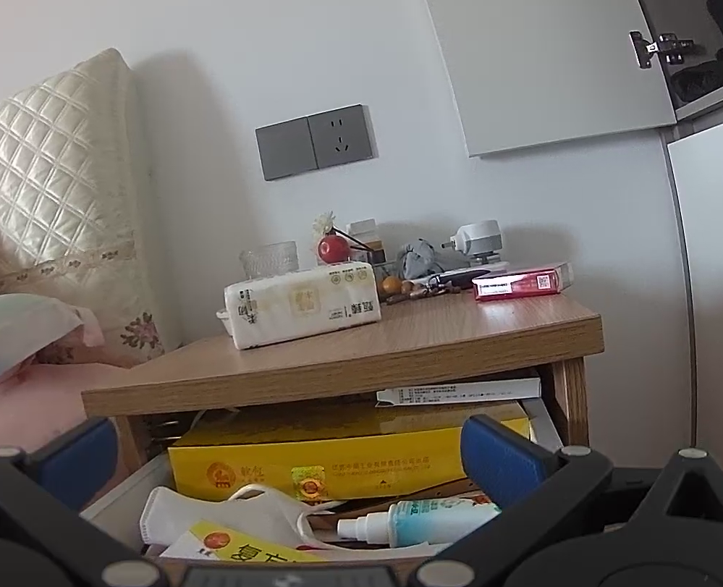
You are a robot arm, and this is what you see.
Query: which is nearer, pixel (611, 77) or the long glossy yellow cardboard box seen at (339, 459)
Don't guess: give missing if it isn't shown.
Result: long glossy yellow cardboard box seen at (339, 459)
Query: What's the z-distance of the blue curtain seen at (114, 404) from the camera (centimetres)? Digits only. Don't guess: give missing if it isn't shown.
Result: missing
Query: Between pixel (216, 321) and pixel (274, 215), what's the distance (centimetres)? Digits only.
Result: 19.4
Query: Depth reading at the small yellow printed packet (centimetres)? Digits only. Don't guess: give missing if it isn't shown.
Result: 26.6
